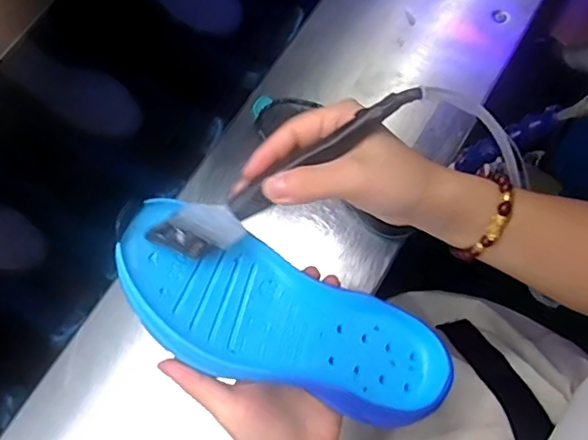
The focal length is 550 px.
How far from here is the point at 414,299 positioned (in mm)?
590

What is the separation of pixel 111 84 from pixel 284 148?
16.84 inches

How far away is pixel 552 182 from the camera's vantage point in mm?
625

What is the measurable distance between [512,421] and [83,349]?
1.313ft

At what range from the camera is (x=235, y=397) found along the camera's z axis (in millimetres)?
334

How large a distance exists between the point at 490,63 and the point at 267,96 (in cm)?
27.9

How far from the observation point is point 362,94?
0.64 metres

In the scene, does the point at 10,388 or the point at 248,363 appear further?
the point at 10,388

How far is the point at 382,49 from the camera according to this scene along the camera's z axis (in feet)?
2.14

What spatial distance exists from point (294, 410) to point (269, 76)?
400 millimetres

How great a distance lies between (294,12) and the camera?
29.06 inches

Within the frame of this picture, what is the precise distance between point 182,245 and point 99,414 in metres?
0.30

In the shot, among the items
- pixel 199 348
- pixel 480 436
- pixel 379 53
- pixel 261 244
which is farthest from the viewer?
pixel 379 53

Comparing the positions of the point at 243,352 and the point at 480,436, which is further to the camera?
the point at 480,436

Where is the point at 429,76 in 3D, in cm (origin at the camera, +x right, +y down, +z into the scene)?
(16.2, -17.3, 65.4)

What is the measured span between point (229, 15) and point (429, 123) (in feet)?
0.96

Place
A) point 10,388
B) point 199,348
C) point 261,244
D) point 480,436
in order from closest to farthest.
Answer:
1. point 199,348
2. point 261,244
3. point 480,436
4. point 10,388

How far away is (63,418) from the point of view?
1.735 ft

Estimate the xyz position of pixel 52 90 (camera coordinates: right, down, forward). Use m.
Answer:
(-0.284, -0.152, 0.651)

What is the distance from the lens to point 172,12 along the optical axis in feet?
2.28

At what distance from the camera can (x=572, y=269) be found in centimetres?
34.8

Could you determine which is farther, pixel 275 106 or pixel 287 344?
pixel 275 106

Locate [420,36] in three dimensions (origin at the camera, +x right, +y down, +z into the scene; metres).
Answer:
(0.155, -0.224, 0.668)
